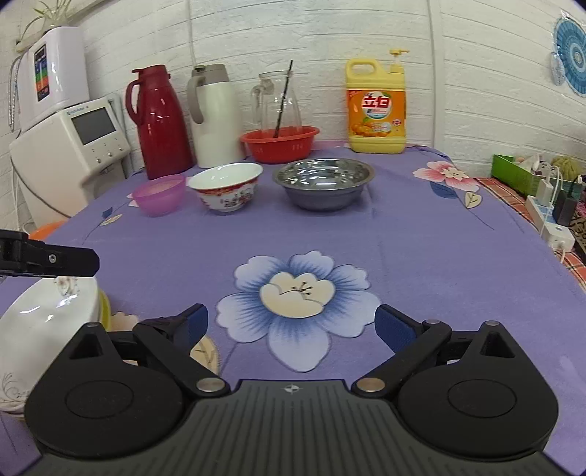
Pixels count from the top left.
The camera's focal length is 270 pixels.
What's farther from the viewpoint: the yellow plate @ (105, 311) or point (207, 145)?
point (207, 145)
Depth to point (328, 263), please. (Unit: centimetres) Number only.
27.5
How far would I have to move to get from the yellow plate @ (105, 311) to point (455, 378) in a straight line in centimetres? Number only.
25.7
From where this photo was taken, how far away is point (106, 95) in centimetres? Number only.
67.2
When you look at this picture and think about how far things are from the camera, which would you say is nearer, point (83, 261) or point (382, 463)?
point (382, 463)
